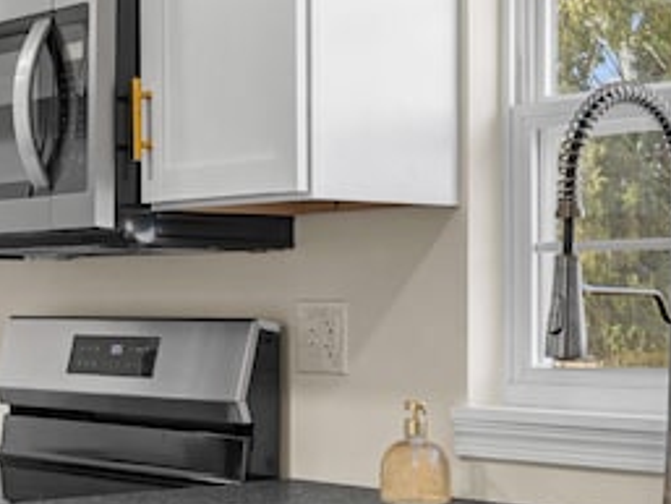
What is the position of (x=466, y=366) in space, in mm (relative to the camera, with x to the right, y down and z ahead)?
(204, 180, 2434)

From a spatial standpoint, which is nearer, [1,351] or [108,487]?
[108,487]

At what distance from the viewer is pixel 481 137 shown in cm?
247

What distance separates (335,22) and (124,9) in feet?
1.42

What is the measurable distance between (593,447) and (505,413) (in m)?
0.17

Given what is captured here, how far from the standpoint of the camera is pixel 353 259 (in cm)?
263

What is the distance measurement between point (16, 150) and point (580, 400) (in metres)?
1.06

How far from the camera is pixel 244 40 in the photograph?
2.36 metres

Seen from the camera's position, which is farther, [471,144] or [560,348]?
[471,144]

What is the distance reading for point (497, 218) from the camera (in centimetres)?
249

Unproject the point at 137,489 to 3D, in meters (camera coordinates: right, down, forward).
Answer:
(-0.34, 0.41, 2.68)

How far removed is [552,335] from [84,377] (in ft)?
4.31

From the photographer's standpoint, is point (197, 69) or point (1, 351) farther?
point (1, 351)

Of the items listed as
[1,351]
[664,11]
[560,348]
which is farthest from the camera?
[1,351]

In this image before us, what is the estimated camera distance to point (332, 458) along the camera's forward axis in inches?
104

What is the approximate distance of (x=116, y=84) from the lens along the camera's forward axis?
2.54 metres

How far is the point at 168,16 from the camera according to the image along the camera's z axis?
2.50 m

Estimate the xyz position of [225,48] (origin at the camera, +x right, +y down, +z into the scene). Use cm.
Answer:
(-17, -31, 239)

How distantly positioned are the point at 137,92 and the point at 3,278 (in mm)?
1038

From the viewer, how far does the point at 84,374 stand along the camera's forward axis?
3014 mm

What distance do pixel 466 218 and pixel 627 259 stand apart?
26 cm

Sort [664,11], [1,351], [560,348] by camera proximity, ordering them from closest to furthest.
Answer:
1. [560,348]
2. [664,11]
3. [1,351]

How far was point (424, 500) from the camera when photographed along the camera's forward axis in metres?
2.30
